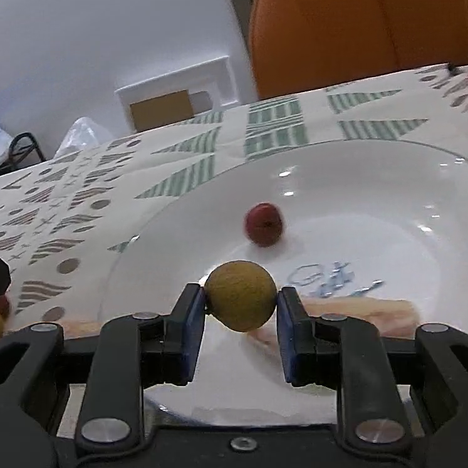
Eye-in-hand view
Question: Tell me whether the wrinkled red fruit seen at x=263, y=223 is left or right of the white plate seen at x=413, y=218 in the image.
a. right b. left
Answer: b. left

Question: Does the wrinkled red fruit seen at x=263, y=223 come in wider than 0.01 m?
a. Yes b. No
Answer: a. Yes

